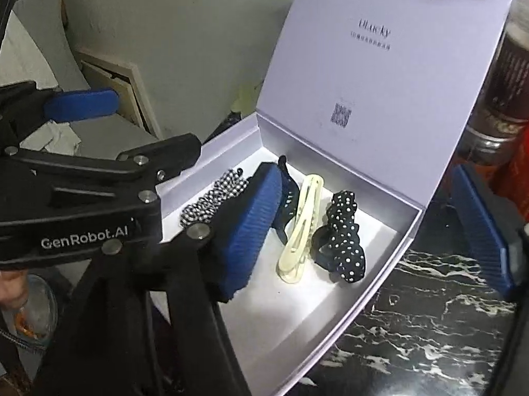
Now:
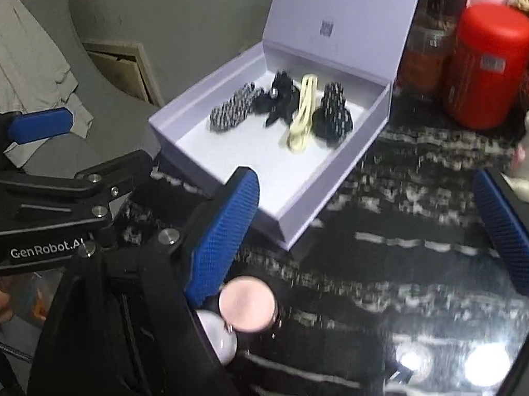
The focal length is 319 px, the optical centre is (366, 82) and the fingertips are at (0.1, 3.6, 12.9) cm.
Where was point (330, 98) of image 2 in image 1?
[339, 214]
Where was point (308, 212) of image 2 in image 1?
[295, 370]
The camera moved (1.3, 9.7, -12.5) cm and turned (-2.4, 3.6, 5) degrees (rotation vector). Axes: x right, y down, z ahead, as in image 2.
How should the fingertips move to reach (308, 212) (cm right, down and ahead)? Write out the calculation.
Match in image 1: (295, 370)
Lens distortion: too large to triangulate
Estimated depth ≈ 29.3 cm
Right of the camera ≈ -5.8 cm
Down from the camera ≈ 12.8 cm
From the fingertips = (right, down, depth) - fingertips = (-5.8, 12.8, 29.3) - (0.1, 3.6, 12.9) = (-5.9, 9.2, 16.4) cm
Between the fingers? no
